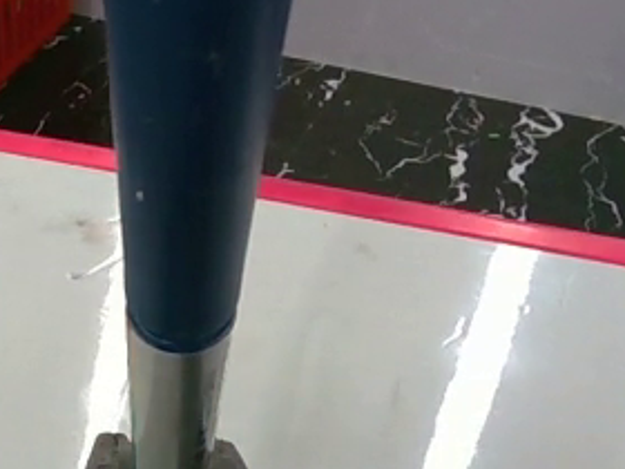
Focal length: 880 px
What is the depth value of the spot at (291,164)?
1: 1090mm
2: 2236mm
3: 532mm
3
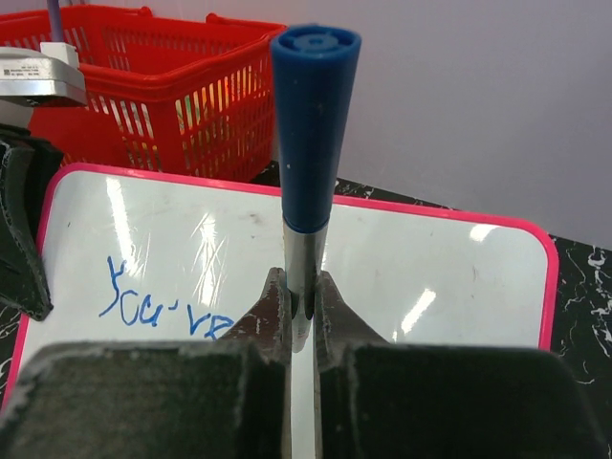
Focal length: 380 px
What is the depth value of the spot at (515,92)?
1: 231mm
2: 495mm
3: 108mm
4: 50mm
2
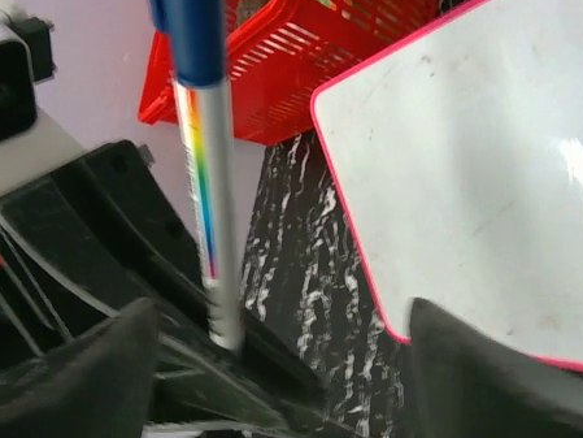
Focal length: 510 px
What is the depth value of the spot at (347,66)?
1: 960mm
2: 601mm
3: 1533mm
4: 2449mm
2
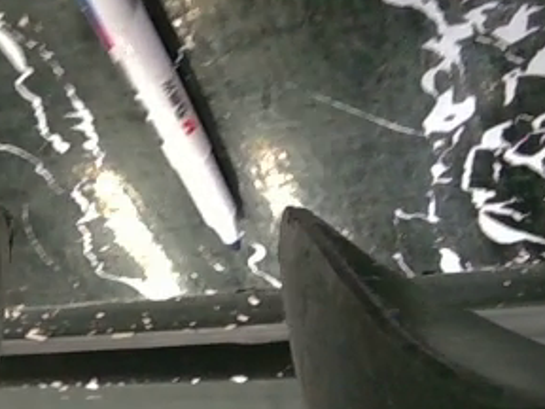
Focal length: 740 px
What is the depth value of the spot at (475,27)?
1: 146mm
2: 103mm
1
